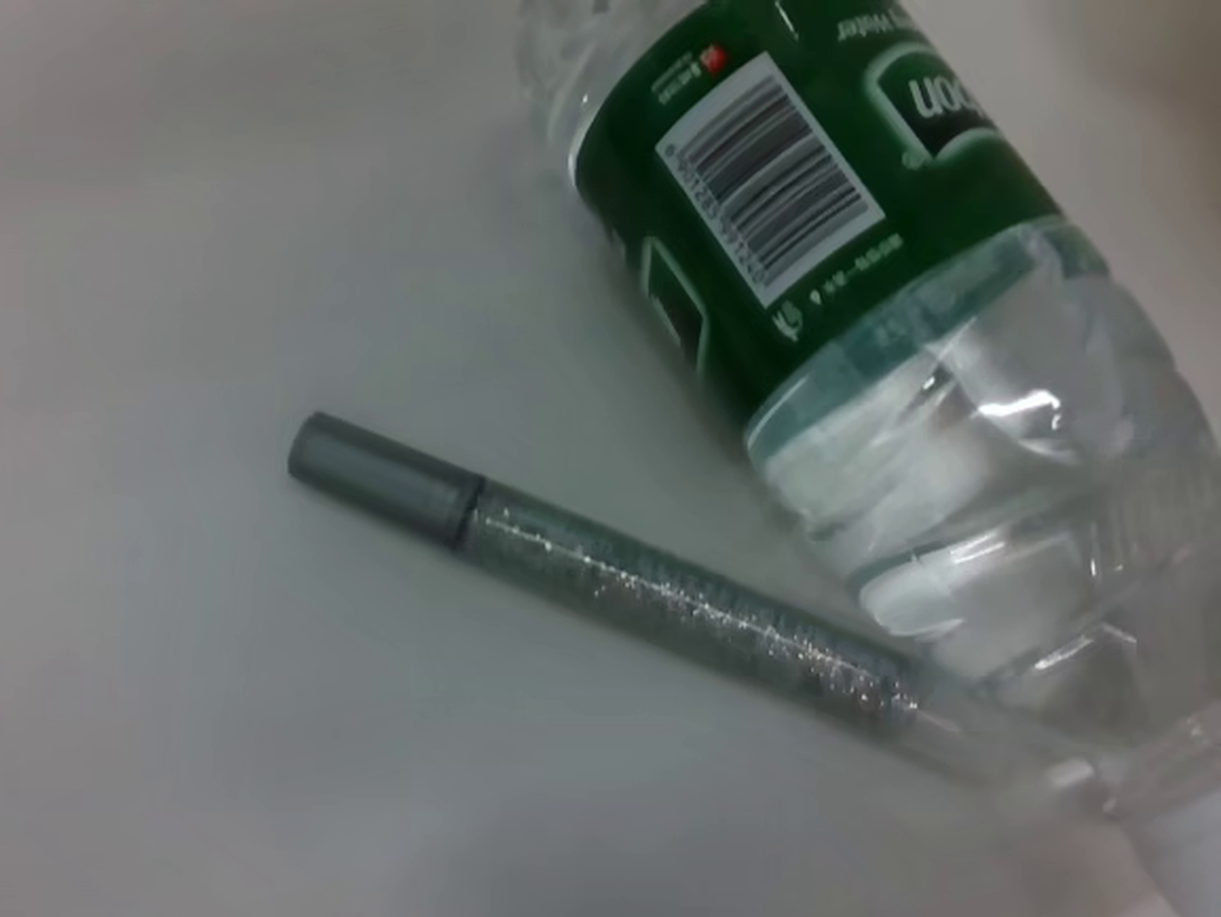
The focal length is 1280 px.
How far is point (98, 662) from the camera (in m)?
0.212
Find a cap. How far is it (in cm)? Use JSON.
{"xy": [372, 474], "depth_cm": 21.5}
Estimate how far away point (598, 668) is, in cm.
21.6
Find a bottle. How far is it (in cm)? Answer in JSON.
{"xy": [970, 417], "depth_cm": 17.6}
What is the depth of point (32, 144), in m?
0.242
